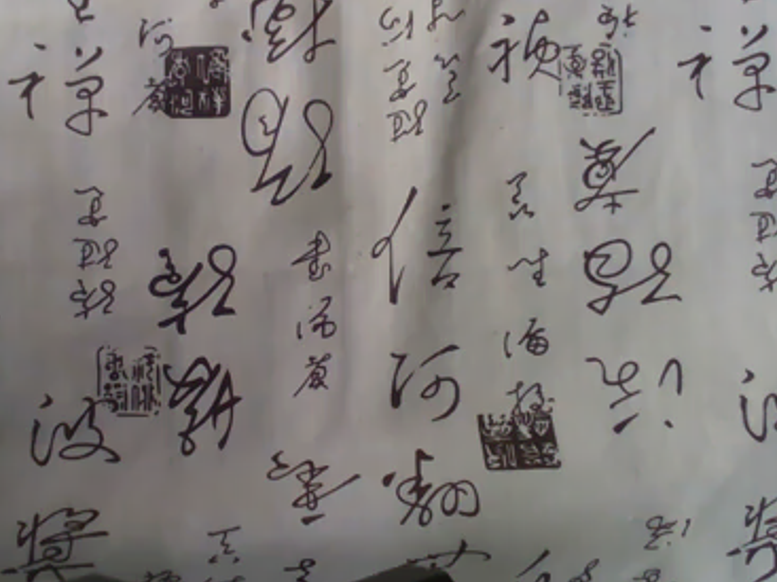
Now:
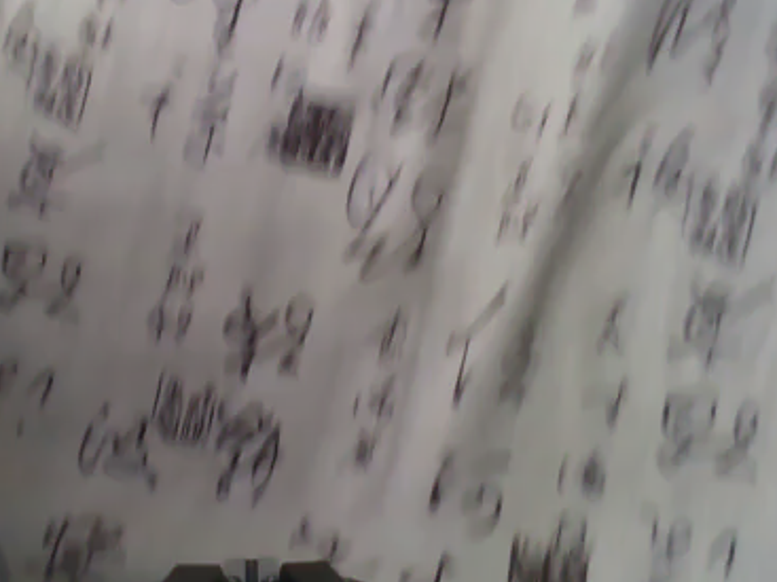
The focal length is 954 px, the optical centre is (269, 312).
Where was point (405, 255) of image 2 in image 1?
[312, 174]
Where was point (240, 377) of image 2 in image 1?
[177, 334]
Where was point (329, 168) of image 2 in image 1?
[216, 109]
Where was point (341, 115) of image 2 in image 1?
[217, 55]
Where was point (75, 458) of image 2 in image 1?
[27, 454]
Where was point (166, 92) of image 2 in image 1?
[33, 69]
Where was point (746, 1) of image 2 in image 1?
out of view
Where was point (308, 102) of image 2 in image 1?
[180, 50]
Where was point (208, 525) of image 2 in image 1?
[183, 488]
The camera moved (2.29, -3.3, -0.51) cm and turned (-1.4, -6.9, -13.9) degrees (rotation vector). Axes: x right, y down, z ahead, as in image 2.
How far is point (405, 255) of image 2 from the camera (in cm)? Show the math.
Same point in image 1: (312, 174)
Lens distortion: small
Corrected for the turn = (312, 174) rotated by (1.4, 6.9, 13.9) degrees = (463, 177)
Parallax in y = 177 - 255 = -78 px
Pixels from centre = 177 - 312 = -135 px
Depth = (focal length · move down - pixels from centre · move ahead) / parallax = (954 · (-3.3) - (-135) · (-0.51)) / (-78) = (-3148.2 - 68.85) / (-78) = -3217.05 / (-78) = 41.2 cm
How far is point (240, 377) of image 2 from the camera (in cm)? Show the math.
Same point in image 1: (177, 334)
Lens distortion: small
Corrected for the turn = (177, 334) rotated by (1.4, 6.9, 13.9) degrees = (291, 302)
Parallax in y = 302 - 377 = -75 px
Pixels from centre = 302 - 312 = -10 px
Depth = (focal length · move down - pixels from centre · move ahead) / parallax = (954 · (-3.3) - (-10) · (-0.51)) / (-75) = (-3148.2 - 5.1) / (-75) = -3153.3 / (-75) = 42.0 cm
